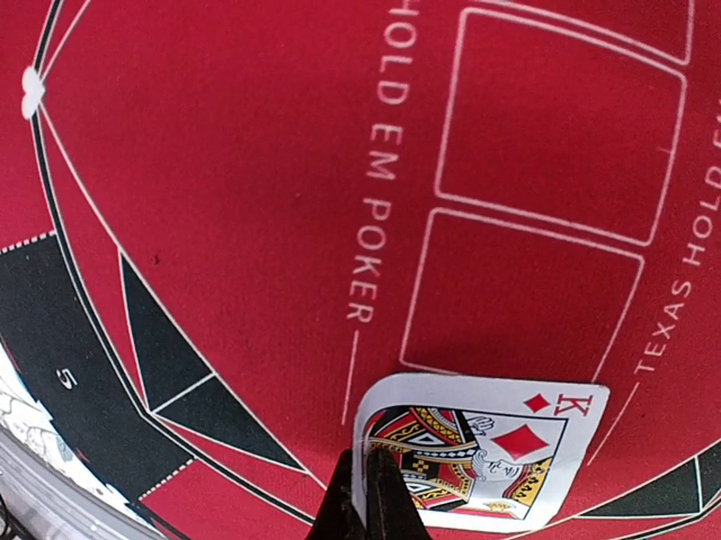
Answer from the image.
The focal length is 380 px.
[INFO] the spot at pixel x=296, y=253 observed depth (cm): 7.8
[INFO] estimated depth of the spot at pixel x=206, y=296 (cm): 8.7
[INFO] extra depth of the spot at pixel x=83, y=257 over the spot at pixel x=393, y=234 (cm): 2.2
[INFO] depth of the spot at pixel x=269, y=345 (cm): 8.8
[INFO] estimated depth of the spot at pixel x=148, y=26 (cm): 6.7
